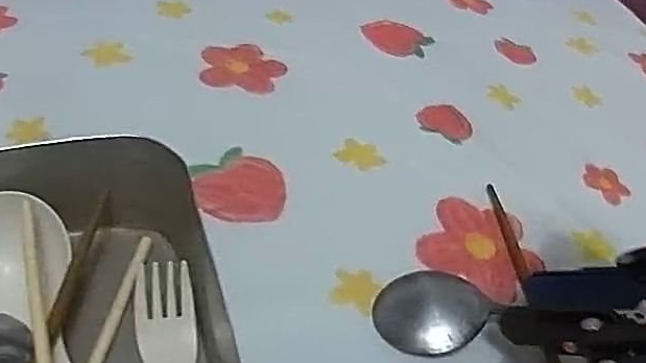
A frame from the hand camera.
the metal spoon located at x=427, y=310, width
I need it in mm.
About 45 mm
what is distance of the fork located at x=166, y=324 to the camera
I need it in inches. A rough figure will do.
About 10 in
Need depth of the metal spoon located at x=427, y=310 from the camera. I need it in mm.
About 274 mm
